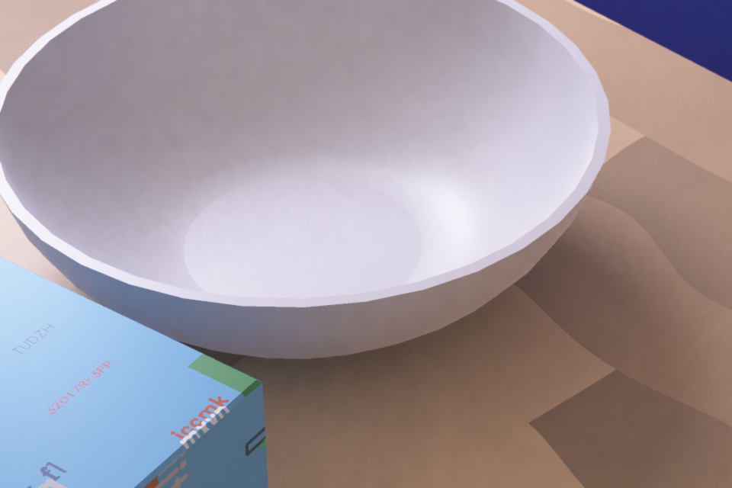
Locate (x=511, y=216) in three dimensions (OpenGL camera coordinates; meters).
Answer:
(0.037, 0.007, -0.509)

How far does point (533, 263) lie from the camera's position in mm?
464

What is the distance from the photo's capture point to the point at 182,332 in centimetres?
45.0

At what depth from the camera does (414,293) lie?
0.436 meters

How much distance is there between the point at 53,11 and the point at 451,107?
0.146 m

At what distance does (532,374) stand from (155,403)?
0.140m

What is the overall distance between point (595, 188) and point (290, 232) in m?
0.085

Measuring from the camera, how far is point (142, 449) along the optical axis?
35.6 centimetres

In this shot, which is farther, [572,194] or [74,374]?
[572,194]

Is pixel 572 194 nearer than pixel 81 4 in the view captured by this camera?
Yes

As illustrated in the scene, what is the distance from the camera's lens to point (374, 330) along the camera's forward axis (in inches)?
17.52

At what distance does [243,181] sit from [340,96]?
1.49 inches

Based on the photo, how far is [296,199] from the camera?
53.3 centimetres

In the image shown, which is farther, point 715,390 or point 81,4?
point 81,4

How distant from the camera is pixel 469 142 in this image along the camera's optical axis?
535 millimetres

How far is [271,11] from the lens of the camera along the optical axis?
553 mm

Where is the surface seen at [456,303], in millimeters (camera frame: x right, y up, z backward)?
(20, -13, -448)
